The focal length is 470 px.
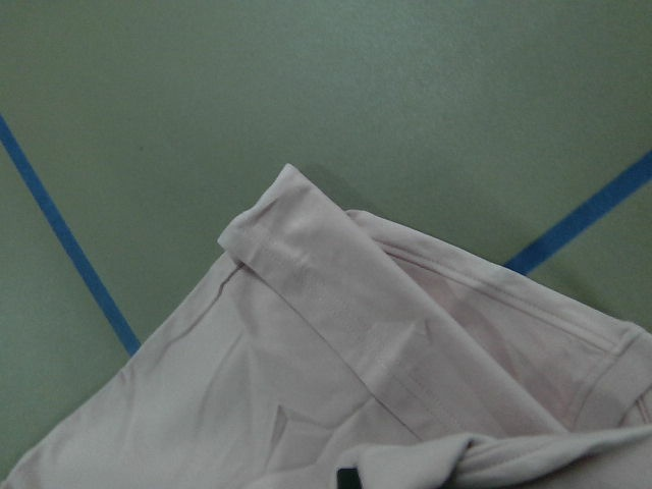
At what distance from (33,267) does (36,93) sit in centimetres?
11.5

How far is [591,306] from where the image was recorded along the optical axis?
0.210 meters

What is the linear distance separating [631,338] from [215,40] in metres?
0.264

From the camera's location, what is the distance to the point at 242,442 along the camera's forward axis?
248 mm

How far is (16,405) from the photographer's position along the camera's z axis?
0.290m

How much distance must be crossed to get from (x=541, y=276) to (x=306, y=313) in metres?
0.115

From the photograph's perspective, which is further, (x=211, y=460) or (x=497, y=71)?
(x=211, y=460)

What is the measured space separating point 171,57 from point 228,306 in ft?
0.503

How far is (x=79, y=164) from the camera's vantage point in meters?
0.295

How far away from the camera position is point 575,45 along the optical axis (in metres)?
0.221

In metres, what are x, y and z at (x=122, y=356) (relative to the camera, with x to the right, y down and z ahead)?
(-0.119, 0.066, 0.273)

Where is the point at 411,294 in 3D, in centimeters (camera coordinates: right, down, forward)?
(4.1, 2.5, 23.0)

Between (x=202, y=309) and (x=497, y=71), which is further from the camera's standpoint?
(x=202, y=309)

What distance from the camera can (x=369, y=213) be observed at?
0.785 feet

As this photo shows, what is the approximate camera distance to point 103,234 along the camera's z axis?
0.285 m

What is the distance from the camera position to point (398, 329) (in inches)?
9.05

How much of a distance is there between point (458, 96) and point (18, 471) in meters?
0.332

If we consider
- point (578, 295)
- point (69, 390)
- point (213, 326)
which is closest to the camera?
point (578, 295)

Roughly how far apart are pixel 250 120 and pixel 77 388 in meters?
0.188

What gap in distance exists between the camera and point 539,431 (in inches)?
8.26

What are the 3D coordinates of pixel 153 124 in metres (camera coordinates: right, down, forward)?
(-0.104, -0.071, 0.282)

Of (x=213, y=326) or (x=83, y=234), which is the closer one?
(x=213, y=326)

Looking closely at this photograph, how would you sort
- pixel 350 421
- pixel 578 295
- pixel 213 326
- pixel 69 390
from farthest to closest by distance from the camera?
1. pixel 69 390
2. pixel 213 326
3. pixel 350 421
4. pixel 578 295
